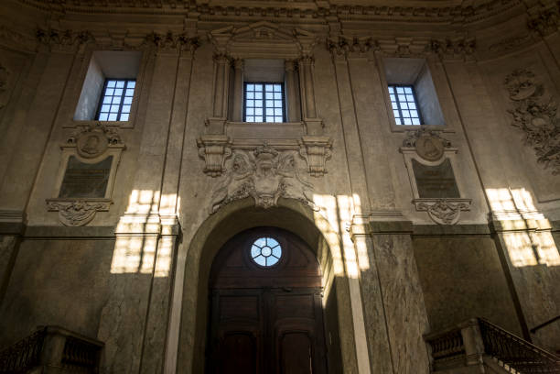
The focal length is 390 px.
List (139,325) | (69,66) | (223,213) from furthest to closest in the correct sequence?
(69,66)
(223,213)
(139,325)

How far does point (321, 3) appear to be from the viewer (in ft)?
35.6

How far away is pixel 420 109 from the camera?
419 inches

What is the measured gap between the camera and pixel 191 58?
400 inches

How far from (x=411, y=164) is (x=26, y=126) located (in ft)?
28.4

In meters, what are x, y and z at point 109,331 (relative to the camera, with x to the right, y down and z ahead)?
(-2.88, 2.43, 6.61)

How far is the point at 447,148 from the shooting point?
9.09 meters

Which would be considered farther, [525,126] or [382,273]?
[525,126]

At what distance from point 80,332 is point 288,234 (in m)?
4.65

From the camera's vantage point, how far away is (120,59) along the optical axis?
10.4m

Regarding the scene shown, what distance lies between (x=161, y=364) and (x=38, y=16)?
9.51 metres

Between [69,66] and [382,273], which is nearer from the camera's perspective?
[382,273]

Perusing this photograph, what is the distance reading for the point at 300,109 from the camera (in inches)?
385

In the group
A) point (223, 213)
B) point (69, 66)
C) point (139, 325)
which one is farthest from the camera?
point (69, 66)

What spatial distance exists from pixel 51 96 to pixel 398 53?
8861 millimetres

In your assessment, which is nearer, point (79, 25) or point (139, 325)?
point (139, 325)

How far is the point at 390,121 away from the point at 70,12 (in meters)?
8.90

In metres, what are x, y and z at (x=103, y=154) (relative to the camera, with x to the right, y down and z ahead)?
(-3.87, -0.71, 8.60)

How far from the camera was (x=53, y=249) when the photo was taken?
295 inches

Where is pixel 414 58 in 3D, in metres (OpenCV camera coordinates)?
(3.64, -3.49, 10.63)

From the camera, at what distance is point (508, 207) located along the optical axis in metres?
8.27

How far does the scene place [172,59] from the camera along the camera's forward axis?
10109 mm

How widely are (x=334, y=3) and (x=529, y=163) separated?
6.48 m
